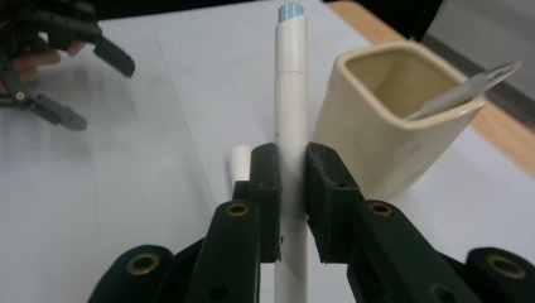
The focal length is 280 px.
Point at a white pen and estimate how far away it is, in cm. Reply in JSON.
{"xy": [480, 83], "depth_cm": 16.4}
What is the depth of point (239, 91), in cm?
32.6
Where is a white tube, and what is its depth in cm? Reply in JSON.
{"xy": [290, 29], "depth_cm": 9.0}
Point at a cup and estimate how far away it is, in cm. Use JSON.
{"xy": [390, 76], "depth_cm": 22.9}
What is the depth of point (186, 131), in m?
0.284
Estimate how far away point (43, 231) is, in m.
0.214
